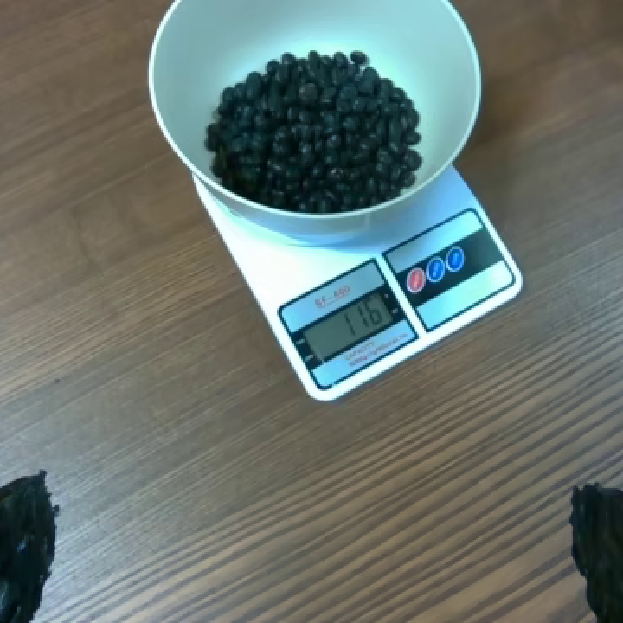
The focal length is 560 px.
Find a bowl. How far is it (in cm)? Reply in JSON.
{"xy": [218, 35], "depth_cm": 31.8}
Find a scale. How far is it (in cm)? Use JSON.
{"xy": [366, 300], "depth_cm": 33.5}
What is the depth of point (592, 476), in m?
0.333
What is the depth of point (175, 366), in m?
0.338
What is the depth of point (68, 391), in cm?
33.1
